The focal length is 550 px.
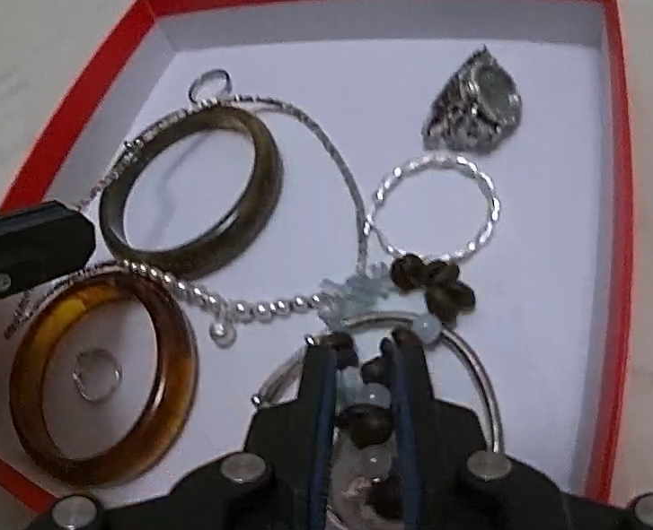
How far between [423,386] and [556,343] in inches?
1.99

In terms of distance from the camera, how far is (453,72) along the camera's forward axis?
0.186 m

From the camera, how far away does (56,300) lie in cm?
18.7

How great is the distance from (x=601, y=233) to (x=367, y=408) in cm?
8.1

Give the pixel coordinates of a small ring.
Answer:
(99, 374)

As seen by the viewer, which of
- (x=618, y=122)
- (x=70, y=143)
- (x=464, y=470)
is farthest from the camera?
(x=70, y=143)

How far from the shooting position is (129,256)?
18.7 cm

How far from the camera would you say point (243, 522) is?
0.075 m

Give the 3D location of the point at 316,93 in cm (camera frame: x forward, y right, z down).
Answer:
(20.2, -0.4, -6.5)

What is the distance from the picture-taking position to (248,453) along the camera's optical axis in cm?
8.5

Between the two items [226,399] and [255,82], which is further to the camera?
[255,82]

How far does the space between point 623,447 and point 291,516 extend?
3.52 inches

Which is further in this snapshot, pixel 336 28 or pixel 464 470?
pixel 336 28

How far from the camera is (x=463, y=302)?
0.477 feet

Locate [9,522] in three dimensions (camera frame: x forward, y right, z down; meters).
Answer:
(0.159, -0.114, 0.094)

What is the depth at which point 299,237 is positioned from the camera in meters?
0.176

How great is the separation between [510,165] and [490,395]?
2.86 inches

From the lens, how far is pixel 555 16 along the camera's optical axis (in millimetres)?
167
